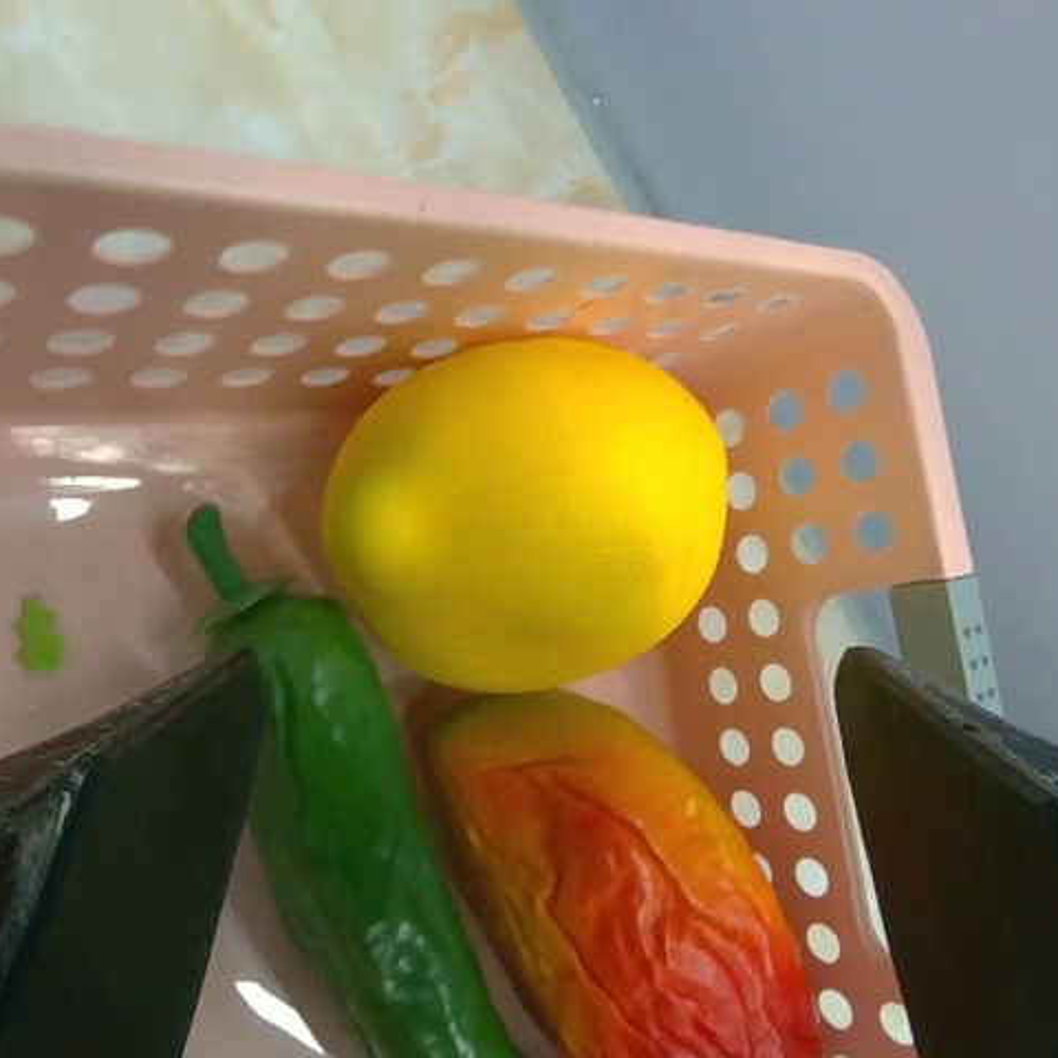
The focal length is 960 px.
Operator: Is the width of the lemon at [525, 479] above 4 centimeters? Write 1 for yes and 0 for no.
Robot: 1
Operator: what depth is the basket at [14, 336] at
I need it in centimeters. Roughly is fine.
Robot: 13 centimeters
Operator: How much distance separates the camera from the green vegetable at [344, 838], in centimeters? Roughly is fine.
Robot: 16 centimeters
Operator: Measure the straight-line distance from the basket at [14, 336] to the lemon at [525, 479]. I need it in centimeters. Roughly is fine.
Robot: 8 centimeters
